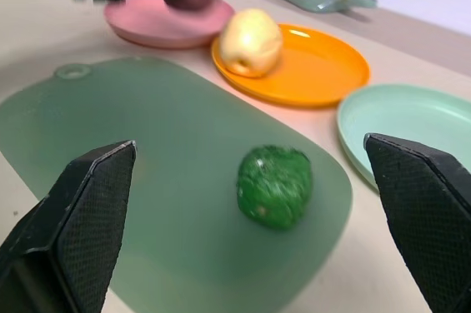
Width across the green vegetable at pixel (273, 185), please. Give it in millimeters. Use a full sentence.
The green vegetable at pixel (273, 185) is approximately 49 mm in width.
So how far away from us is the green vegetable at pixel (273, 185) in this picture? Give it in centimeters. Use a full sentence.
In camera coordinates, the green vegetable at pixel (273, 185) has a depth of 20.9 cm.
